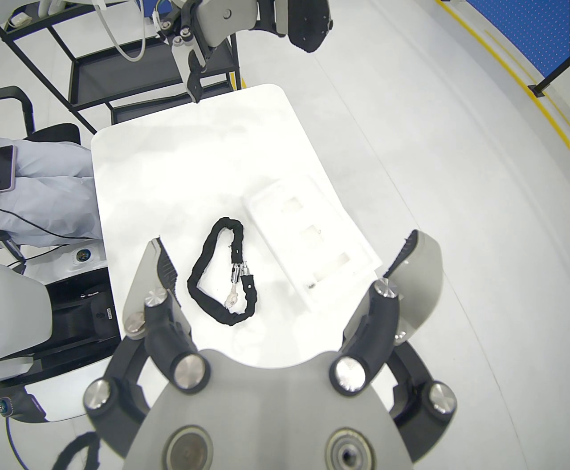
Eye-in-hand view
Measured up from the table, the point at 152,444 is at 18 in.
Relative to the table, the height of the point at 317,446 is 18 in.
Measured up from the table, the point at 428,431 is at 18 in.
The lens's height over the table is 20 in.
